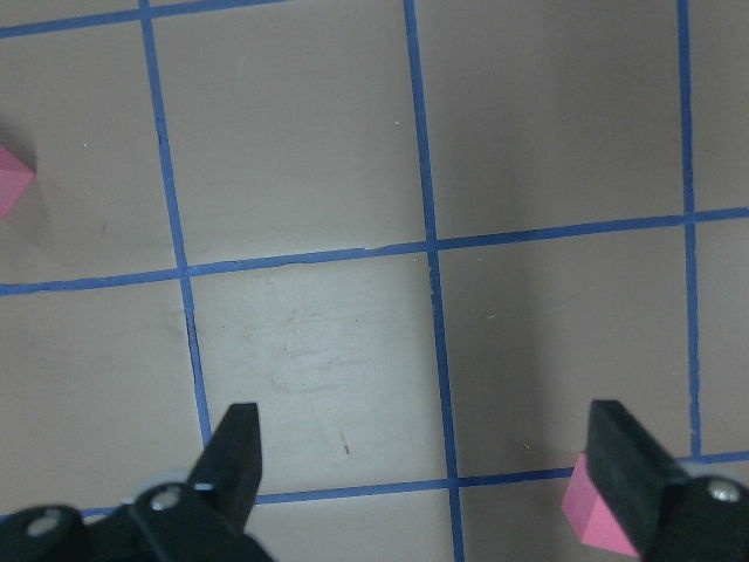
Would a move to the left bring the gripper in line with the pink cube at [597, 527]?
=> No.
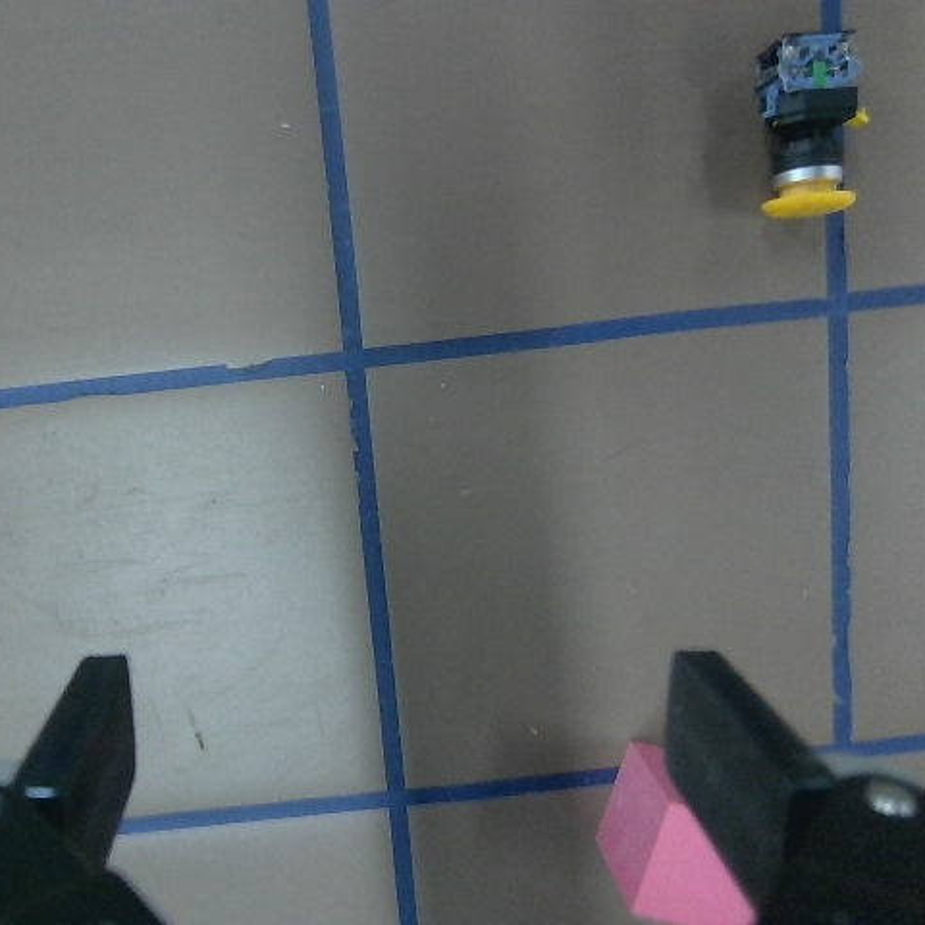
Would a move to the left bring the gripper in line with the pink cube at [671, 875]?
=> No.
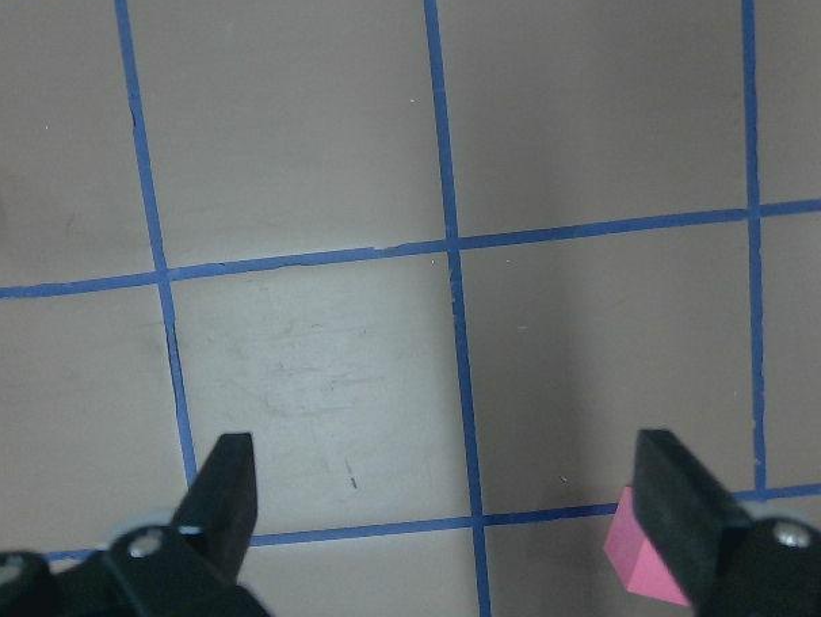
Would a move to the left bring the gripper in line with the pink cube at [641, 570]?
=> No.
